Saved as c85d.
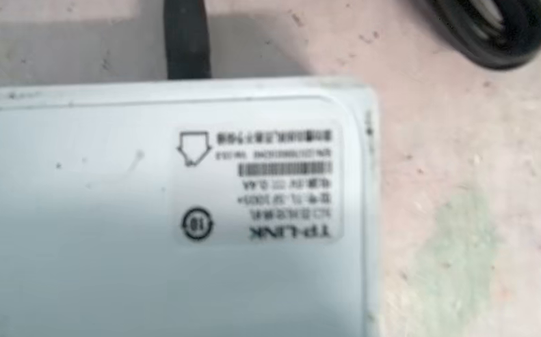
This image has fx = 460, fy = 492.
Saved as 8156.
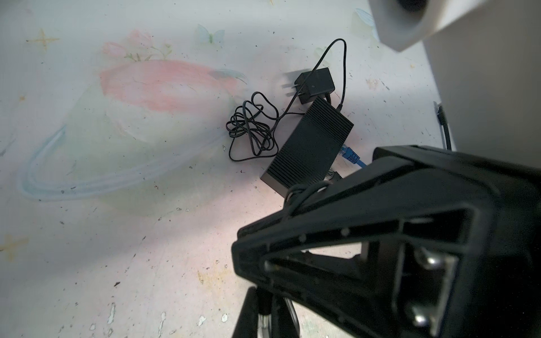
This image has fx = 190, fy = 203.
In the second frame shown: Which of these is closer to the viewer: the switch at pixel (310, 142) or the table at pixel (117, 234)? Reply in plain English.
Closer: the table
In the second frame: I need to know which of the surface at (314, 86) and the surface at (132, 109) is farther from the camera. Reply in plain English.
The surface at (314, 86) is further.
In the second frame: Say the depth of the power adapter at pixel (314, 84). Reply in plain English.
About 0.279 m from the camera.
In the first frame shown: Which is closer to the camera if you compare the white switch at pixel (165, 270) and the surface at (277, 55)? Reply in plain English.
It looks like the white switch at pixel (165, 270) is nearer.
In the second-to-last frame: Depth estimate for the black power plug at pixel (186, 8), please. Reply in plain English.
That's 0.081 m.
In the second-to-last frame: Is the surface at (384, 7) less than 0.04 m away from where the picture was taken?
no
